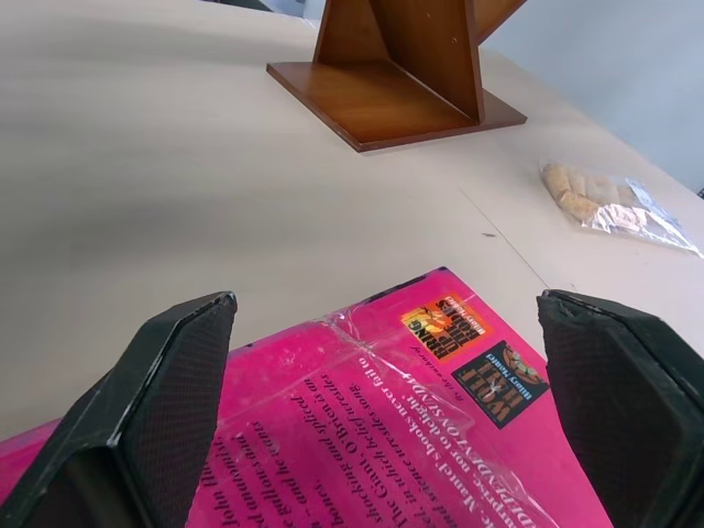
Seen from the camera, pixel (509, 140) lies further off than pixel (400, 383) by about 11 inches.
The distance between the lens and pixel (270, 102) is 15 inches.
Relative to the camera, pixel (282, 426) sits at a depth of 6 inches.
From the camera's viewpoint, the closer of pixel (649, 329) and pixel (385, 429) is pixel (649, 329).
